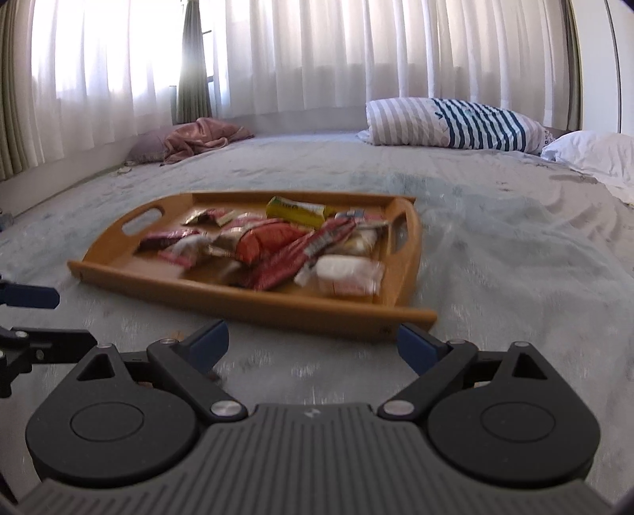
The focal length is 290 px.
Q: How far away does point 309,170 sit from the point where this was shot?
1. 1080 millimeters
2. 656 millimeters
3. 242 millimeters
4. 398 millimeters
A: 2
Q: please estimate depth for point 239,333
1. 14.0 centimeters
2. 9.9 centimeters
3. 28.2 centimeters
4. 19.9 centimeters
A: 4
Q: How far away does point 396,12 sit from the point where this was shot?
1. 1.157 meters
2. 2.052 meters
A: 1
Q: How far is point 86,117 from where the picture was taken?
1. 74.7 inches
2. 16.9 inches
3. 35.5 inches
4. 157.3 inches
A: 3
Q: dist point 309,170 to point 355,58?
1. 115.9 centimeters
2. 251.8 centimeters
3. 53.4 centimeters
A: 1
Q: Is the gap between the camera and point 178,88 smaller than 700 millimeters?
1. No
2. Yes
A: 1
